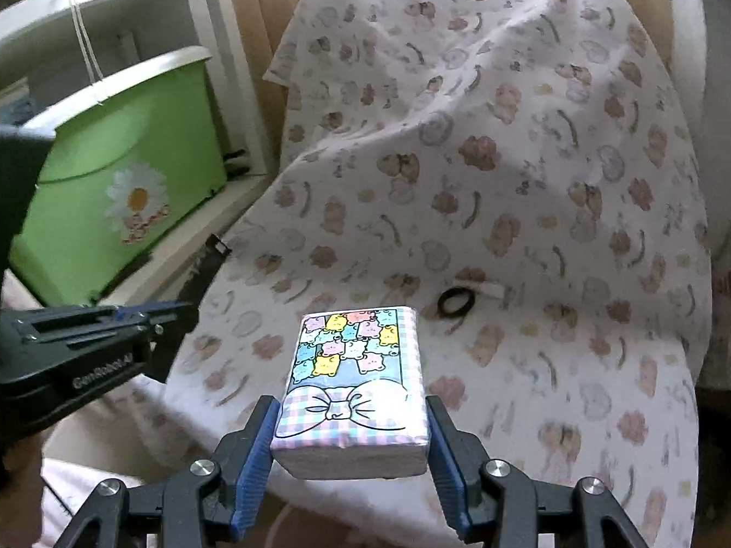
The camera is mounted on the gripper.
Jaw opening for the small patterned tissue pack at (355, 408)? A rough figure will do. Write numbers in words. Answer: Forty-seven millimetres.
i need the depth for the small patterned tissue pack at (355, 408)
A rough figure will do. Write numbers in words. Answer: One hundred four millimetres.
